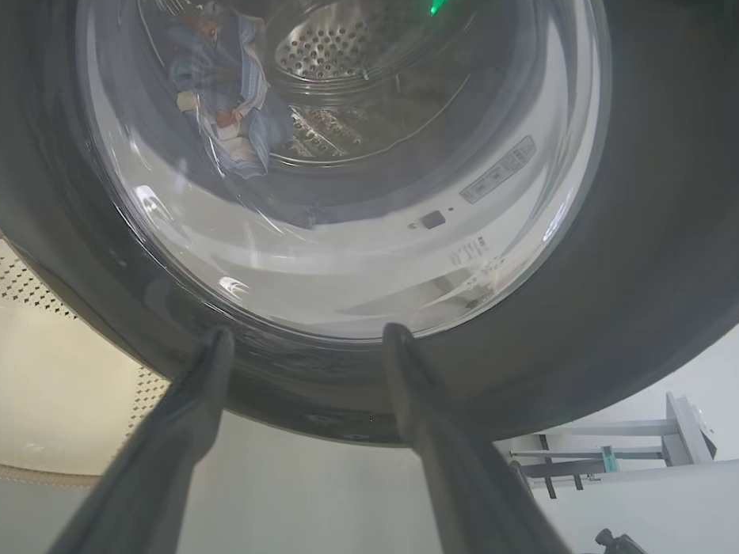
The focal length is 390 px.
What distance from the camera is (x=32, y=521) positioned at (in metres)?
0.35

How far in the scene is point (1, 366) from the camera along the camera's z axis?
0.37 metres

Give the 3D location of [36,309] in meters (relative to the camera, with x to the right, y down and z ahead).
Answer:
(-0.399, 0.040, 0.414)

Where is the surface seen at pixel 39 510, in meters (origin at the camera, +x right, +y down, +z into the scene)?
(-0.350, 0.253, 0.365)

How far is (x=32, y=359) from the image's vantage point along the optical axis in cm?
40.2

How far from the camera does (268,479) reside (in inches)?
25.25

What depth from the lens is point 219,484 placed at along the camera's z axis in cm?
55.8

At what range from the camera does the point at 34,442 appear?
0.38 meters

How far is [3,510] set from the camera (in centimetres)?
33.7

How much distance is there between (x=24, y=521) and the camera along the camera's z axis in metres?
0.35

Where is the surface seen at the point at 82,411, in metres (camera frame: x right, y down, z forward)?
(-0.349, 0.167, 0.431)

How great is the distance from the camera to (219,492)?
556 millimetres
